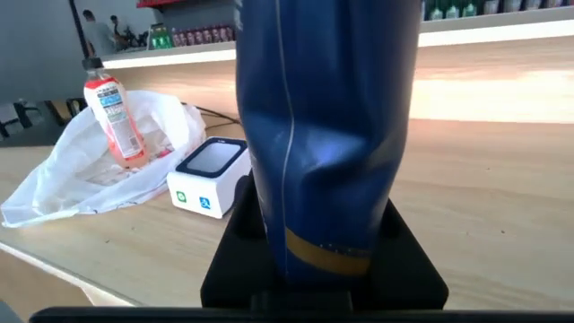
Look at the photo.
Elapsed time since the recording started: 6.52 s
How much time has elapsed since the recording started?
6.52 seconds
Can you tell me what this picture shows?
A shiny blue item is held up close to the camera above a wooden counter, with a white plastic bag, a capped bottle and a small white device with a dark screen behind it.
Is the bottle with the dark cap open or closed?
Closed
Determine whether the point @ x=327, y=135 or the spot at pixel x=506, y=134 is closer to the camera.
The point @ x=327, y=135.
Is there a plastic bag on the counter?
Yes, a white plastic bag is lying on the counter.
